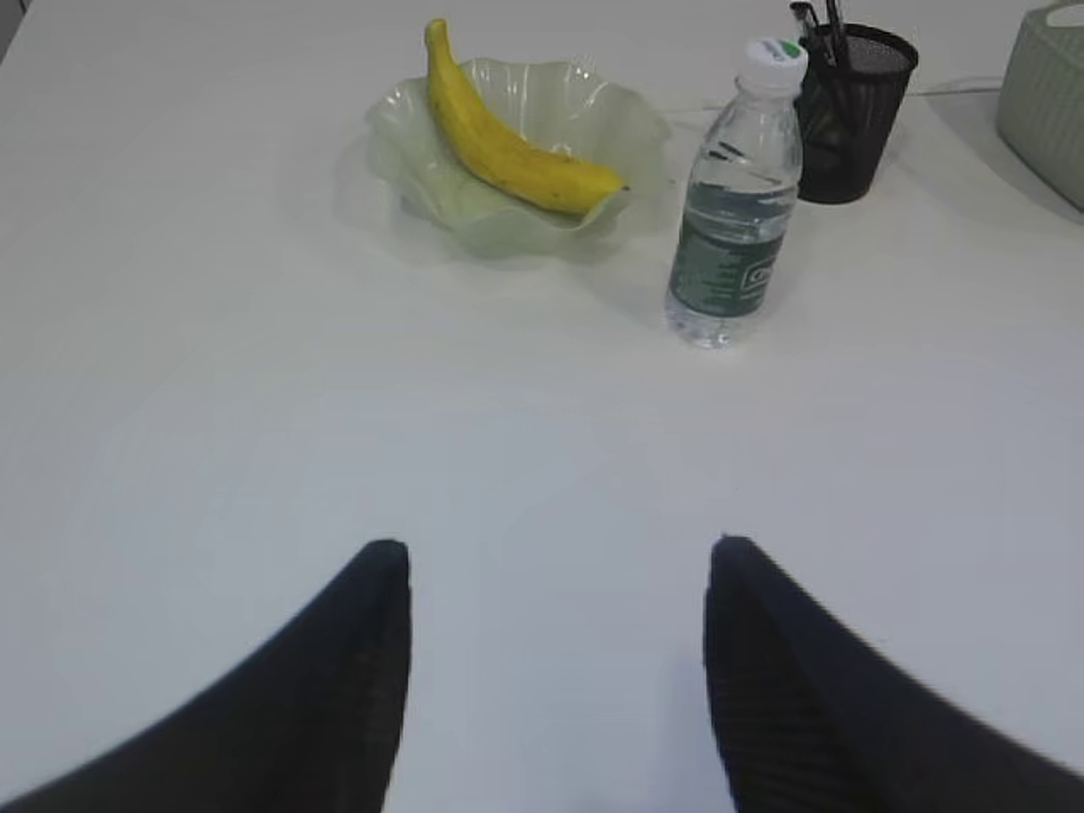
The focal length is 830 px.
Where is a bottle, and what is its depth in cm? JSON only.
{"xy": [747, 170], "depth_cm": 43.6}
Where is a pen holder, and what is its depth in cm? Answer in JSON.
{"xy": [849, 105], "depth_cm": 58.5}
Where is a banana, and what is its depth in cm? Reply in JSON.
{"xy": [566, 185], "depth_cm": 57.4}
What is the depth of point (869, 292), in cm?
56.7
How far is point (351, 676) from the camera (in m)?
0.09
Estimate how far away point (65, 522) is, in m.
0.41
